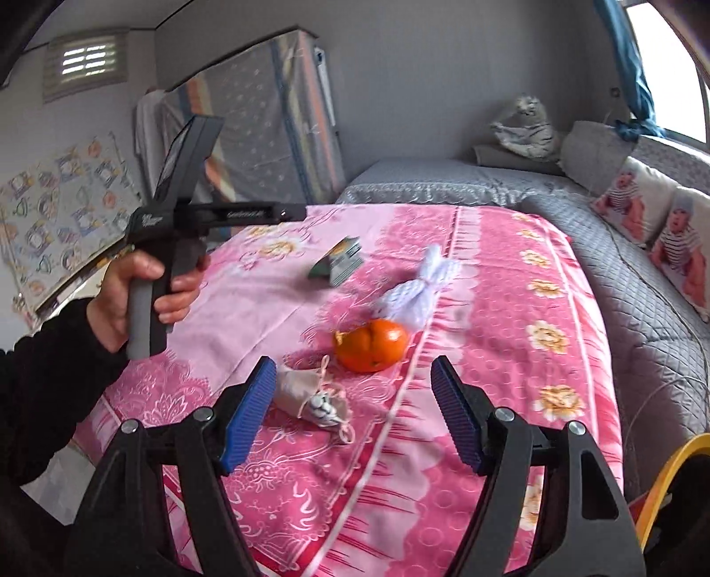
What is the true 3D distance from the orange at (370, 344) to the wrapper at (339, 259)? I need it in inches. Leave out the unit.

6.0

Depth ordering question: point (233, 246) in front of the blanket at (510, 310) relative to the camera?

no

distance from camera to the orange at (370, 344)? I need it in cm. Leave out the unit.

23.5

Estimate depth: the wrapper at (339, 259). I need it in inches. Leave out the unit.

14.0

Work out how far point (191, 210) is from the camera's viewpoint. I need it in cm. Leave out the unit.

17.0

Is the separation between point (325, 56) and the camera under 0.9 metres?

no

